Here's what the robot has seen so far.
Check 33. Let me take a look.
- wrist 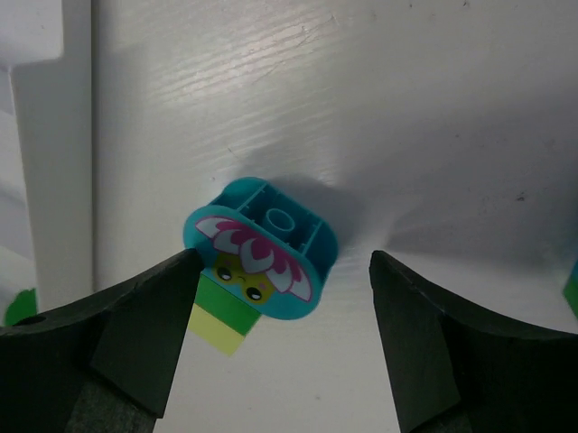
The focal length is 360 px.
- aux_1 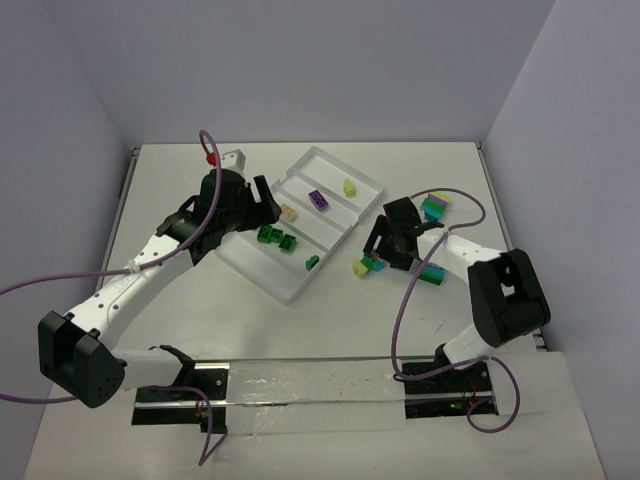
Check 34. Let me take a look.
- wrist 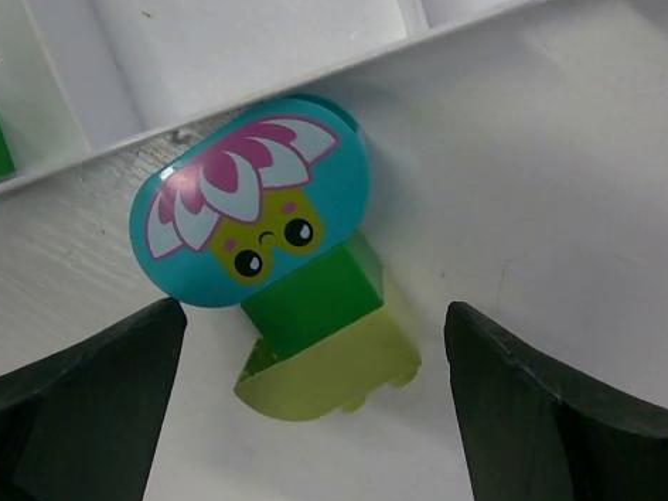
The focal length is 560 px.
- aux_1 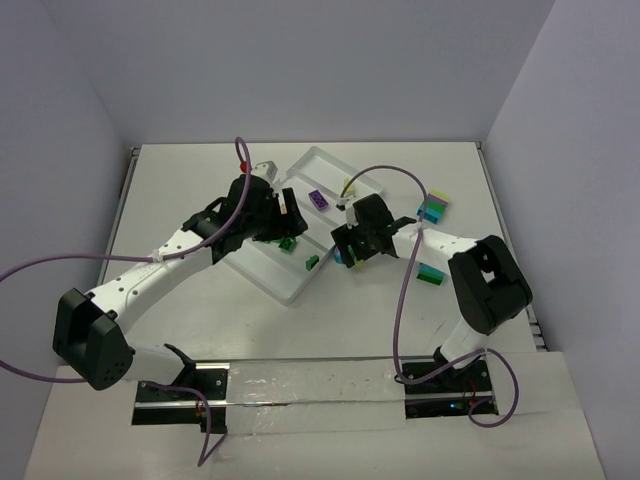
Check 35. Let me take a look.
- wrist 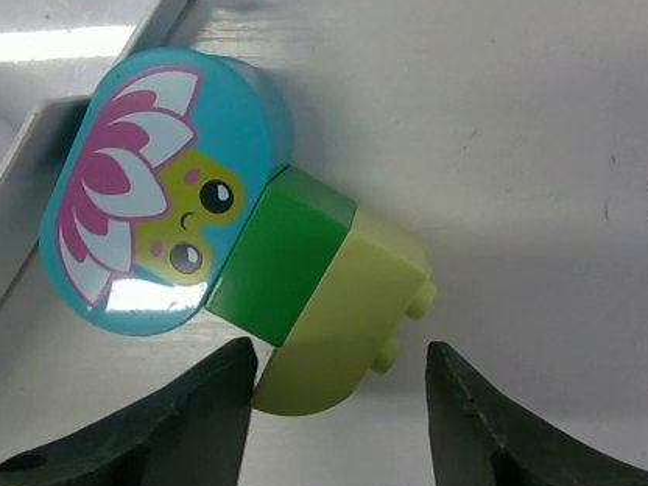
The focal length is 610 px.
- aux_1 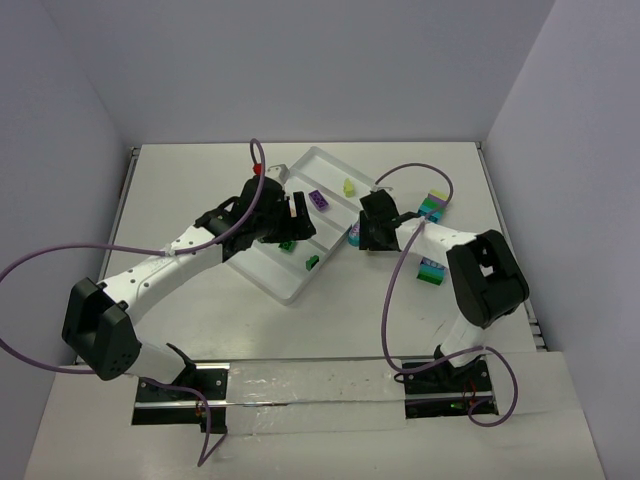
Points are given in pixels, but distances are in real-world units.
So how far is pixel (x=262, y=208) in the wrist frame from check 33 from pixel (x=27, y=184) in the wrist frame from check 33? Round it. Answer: 0.10 m
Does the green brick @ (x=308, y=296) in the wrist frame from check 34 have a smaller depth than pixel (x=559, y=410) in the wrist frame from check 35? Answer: Yes
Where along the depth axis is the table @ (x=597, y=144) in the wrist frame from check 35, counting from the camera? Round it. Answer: 0.15 m
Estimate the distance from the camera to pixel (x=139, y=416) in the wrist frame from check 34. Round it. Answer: 0.12 m
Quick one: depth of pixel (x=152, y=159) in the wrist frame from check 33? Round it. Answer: 0.17 m
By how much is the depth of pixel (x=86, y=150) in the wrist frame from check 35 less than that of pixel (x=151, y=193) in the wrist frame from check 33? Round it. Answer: 0.06 m
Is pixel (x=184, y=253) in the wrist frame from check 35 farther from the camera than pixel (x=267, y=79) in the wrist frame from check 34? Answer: No
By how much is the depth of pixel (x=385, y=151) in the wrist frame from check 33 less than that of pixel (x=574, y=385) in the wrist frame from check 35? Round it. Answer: 0.02 m
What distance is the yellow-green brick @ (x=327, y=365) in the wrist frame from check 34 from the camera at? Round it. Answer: 0.15 m
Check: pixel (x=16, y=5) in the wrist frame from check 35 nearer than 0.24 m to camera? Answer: Yes
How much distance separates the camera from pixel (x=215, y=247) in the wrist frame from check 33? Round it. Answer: 0.14 m
